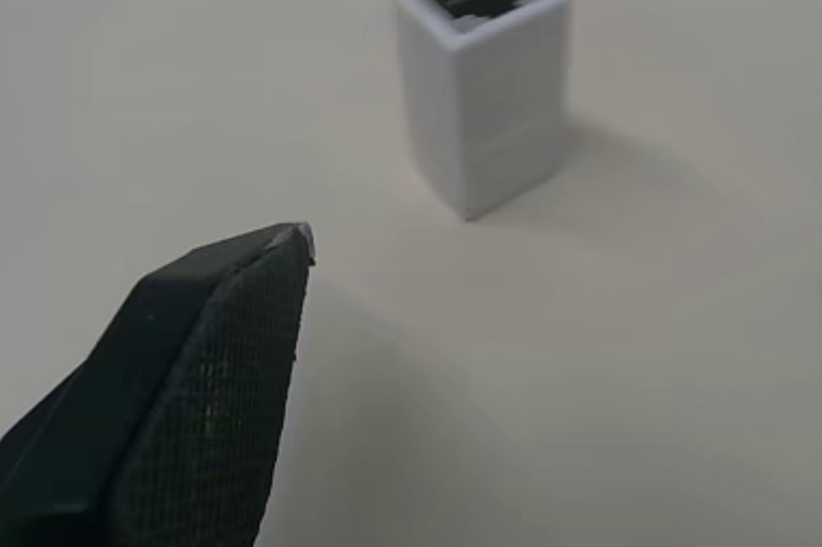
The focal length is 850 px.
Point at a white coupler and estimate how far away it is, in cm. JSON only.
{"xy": [483, 84], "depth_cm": 11.3}
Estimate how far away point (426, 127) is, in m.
0.13
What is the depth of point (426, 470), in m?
0.10
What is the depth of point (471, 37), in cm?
10.6
